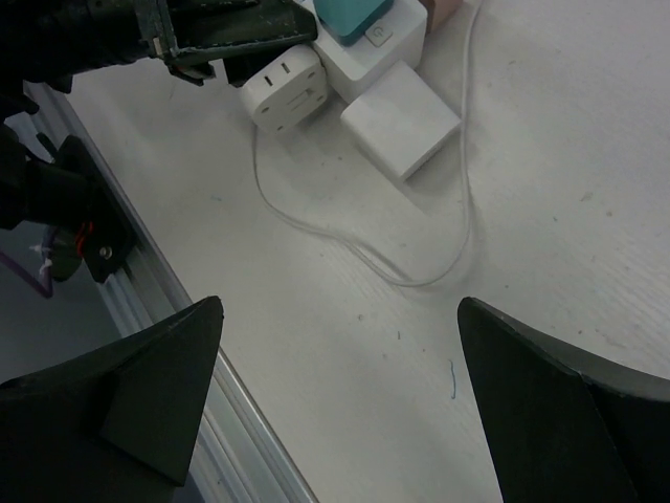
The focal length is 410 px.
measured depth of point (627, 301): 8.6 in
range to point (437, 477): 10.0 in
point (2, 408) vs point (84, 87) closest: point (2, 408)
farther of point (285, 340) and point (605, 383): point (285, 340)
distance from point (285, 340) to point (605, 383): 10.6 in
straight-line distance point (369, 402) to point (2, 408): 9.8 in
sensor-to-point (369, 402) distance: 11.1 in
